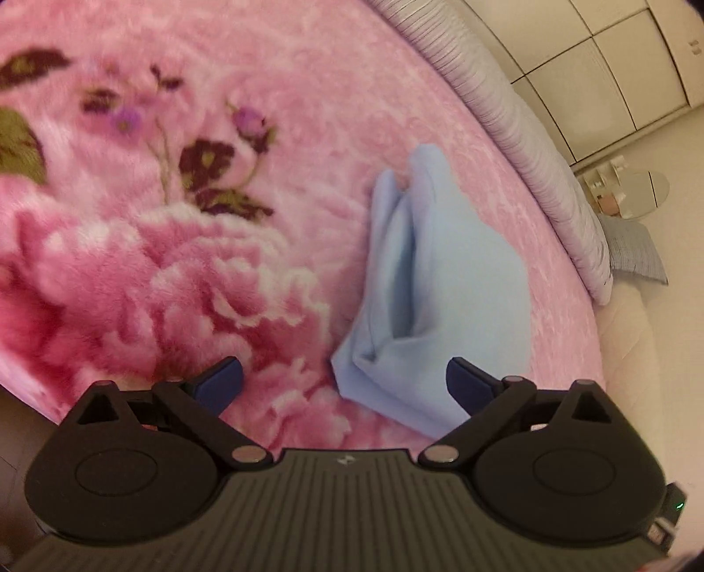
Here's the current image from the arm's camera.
In the actual world, the point at 136,288 is how far from the pink floral blanket located at 176,264 in inches? Answer in JSON. Answer: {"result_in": 0.9}
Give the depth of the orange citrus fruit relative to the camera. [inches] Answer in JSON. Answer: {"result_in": null}
Point to the light blue garment. Answer in JSON. Answer: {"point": [445, 282]}
I'd like the distance from the camera to the point at 229,269. [inches] Answer in JSON. Answer: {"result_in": 5.9}
